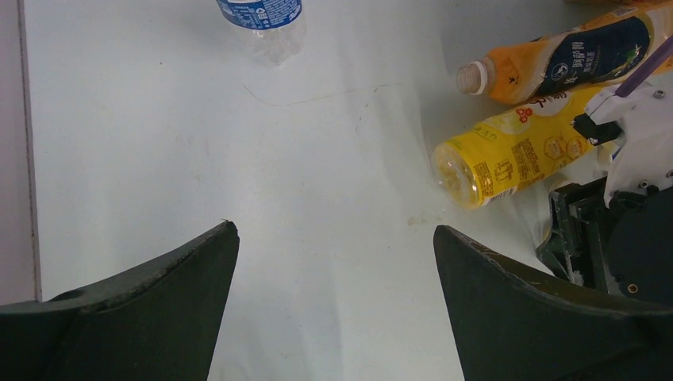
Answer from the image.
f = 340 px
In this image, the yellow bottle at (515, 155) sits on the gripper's right.
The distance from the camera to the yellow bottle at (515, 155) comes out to 12 in.
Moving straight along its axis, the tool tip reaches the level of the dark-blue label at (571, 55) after 8 in.
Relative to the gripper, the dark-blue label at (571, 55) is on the right.
